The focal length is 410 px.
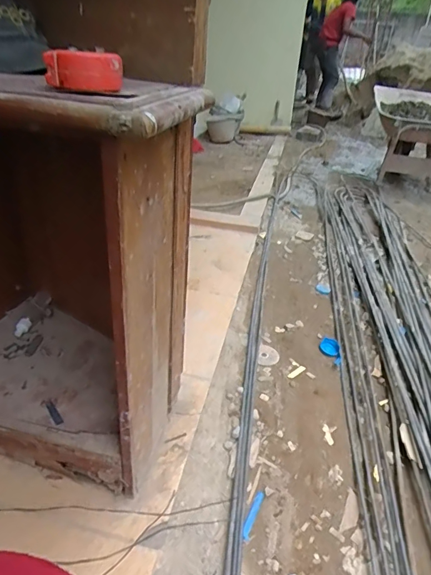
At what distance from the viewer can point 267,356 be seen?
115.3 cm

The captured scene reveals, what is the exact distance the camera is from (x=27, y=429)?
72.3cm

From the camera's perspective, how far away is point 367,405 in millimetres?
1026

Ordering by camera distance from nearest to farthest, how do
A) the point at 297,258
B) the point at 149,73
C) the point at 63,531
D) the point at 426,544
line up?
the point at 149,73 < the point at 63,531 < the point at 426,544 < the point at 297,258

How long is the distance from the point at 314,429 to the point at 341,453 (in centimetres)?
7.6

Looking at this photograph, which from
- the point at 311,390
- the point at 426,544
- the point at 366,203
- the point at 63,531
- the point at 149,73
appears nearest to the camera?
the point at 149,73

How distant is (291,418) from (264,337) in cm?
30.0

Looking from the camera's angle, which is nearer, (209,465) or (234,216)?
(209,465)

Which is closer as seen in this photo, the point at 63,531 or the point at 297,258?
the point at 63,531

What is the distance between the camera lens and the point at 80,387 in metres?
0.81

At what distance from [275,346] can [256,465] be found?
0.40 metres

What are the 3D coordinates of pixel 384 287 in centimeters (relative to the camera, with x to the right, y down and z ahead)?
(60.6, 0.1, 148.8)

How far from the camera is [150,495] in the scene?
73.3cm

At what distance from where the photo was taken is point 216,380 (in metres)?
1.01

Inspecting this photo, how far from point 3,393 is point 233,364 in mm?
538

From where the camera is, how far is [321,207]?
2.22 metres

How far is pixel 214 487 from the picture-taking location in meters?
0.79

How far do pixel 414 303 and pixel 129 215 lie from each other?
4.086 feet

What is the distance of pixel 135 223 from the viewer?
507 mm

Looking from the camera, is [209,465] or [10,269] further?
[10,269]

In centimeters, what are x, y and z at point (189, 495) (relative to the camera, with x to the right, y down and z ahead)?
(-4.8, 37.7, 75.3)

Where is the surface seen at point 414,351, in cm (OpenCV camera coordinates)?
(58.8, 19.0, 122.3)

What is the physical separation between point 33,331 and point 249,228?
1092 millimetres
